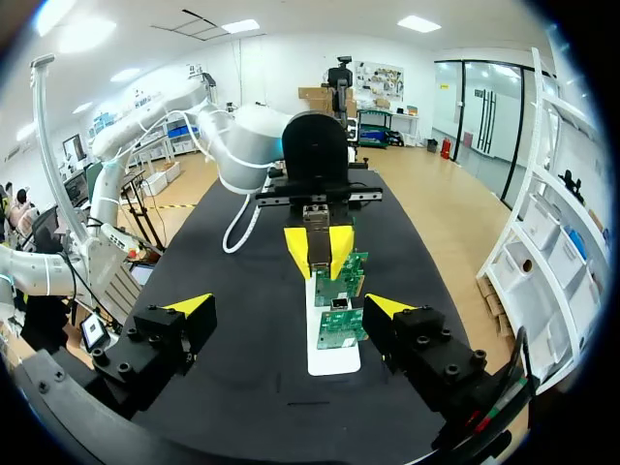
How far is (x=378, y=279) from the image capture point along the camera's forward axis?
0.381m

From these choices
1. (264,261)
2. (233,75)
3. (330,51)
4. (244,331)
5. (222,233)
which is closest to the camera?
(244,331)

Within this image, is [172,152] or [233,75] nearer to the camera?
[233,75]

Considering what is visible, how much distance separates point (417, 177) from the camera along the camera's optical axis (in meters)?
2.484

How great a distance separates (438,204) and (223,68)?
449.3 cm

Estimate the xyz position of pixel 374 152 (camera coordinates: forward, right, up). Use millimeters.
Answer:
(3304, 1381, 1304)

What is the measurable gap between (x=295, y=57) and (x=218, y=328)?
172.99 inches

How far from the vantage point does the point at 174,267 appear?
1.382 ft

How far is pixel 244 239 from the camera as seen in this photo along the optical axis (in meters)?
0.474

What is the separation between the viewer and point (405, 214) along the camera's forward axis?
1.802ft

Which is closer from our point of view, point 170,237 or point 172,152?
point 170,237

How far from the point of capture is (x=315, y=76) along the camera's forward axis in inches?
128.14

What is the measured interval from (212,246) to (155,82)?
5.251 meters

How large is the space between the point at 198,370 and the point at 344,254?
30.1 centimetres

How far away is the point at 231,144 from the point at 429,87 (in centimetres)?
521.0

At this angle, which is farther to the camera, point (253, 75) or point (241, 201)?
point (253, 75)

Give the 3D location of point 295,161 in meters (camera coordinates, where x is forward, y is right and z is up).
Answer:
(0.206, -0.001, 0.067)

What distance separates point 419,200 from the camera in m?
2.024

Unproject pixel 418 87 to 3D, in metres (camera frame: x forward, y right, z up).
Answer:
(3.222, 2.730, 3.115)

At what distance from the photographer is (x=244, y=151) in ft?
1.085

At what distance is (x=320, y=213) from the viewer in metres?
0.111

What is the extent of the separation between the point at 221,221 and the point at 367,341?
48.2cm

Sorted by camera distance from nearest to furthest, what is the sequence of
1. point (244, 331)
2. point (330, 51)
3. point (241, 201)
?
point (244, 331), point (241, 201), point (330, 51)
